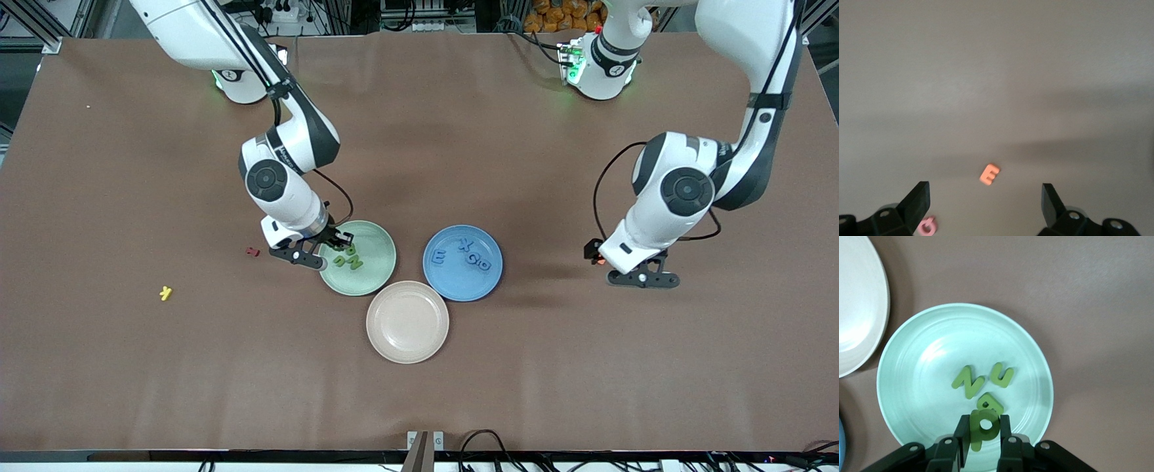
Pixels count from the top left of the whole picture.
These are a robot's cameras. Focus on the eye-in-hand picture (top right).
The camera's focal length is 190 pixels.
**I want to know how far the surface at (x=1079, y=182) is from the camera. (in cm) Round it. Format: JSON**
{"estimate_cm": 29}

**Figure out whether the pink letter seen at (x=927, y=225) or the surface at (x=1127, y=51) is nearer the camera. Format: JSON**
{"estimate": "surface at (x=1127, y=51)"}

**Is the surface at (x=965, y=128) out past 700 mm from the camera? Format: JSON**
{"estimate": false}

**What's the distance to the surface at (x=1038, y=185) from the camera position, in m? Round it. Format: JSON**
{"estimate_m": 0.30}

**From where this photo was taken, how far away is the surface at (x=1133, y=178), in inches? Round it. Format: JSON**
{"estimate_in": 11}

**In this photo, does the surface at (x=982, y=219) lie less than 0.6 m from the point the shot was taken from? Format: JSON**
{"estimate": true}

